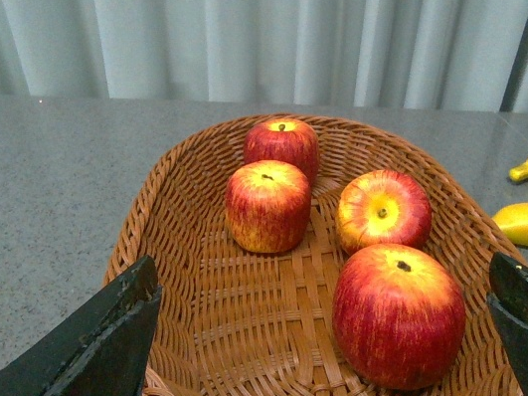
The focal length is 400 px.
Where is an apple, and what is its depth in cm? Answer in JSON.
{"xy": [398, 319], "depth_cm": 18.7}
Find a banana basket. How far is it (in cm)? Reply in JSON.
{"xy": [244, 339], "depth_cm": 24.1}
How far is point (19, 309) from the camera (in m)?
0.273
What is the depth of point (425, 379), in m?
0.194
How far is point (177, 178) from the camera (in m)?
0.334
